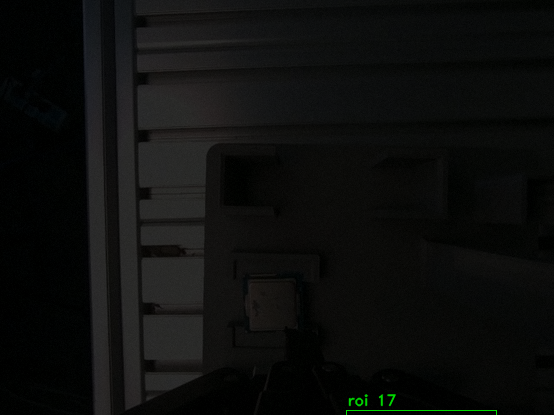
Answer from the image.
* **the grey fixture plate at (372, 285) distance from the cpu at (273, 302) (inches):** 2.6
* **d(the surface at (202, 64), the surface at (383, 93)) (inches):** 4.9
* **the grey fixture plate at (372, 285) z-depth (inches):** 8.8
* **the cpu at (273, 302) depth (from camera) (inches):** 8.3
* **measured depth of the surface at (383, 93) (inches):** 9.0
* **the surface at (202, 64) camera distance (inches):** 9.1
